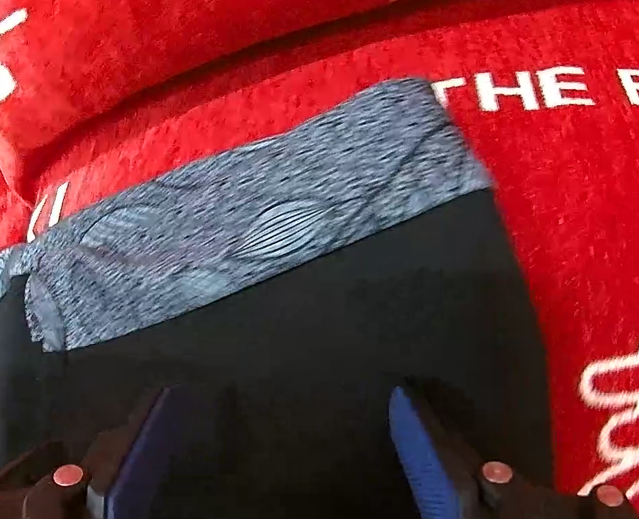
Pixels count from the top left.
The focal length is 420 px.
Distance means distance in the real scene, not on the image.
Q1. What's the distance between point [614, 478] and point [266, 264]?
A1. 157 mm

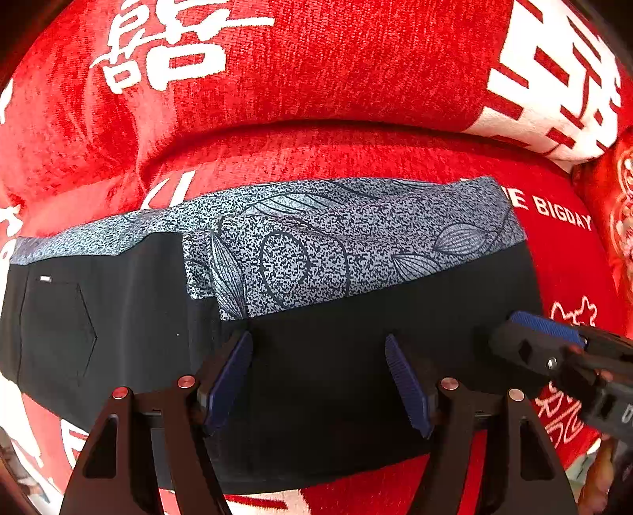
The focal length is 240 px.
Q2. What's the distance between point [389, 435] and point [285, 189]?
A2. 152 mm

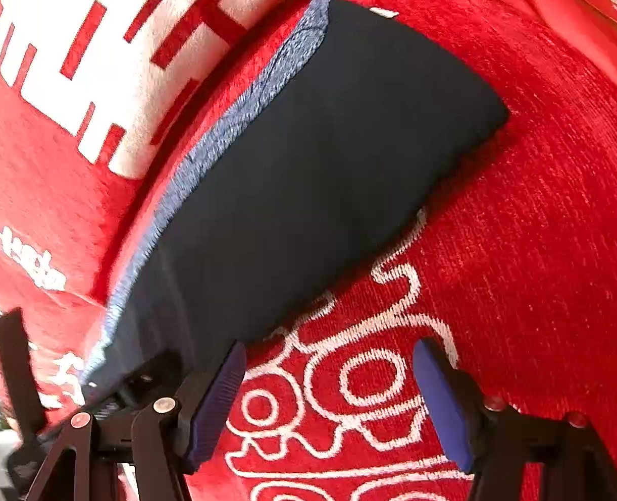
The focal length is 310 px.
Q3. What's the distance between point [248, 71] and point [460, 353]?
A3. 266 mm

